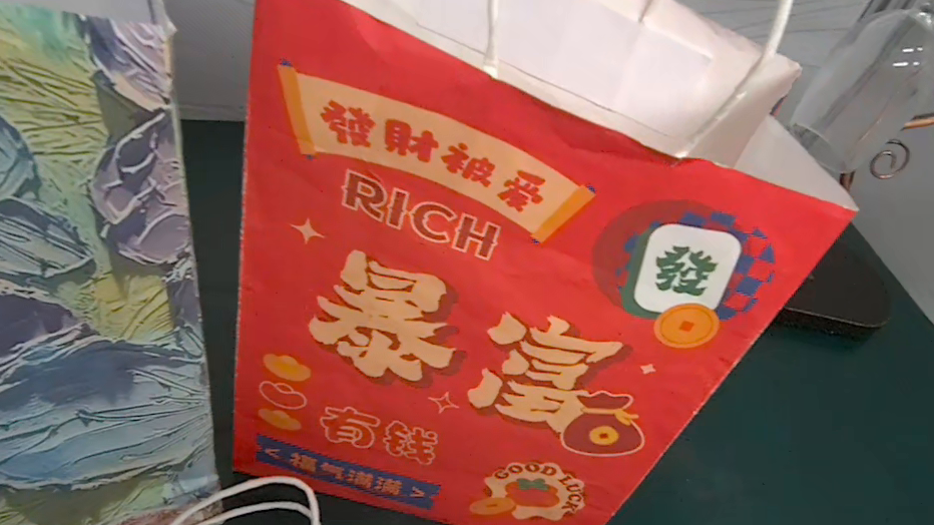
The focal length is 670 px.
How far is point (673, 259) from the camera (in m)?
0.251
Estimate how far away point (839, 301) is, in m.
0.657
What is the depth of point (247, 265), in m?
0.272
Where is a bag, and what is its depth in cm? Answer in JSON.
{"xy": [511, 284], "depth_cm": 26.6}
